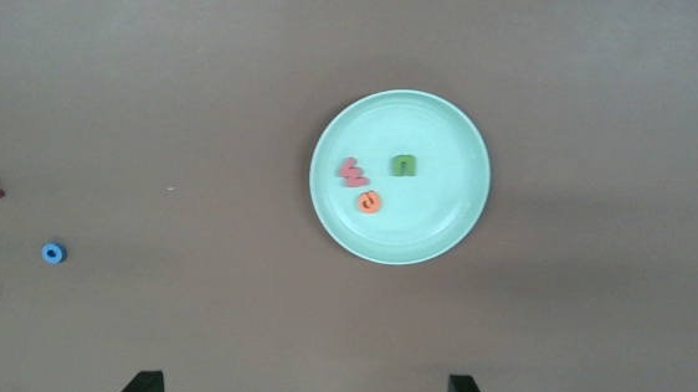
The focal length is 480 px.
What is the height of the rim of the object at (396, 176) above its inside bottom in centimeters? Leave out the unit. 2.1
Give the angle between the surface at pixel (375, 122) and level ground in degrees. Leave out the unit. 8
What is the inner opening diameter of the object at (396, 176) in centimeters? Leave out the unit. 18.8
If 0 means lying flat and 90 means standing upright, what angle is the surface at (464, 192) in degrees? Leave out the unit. 32
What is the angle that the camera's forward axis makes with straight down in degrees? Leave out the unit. 14
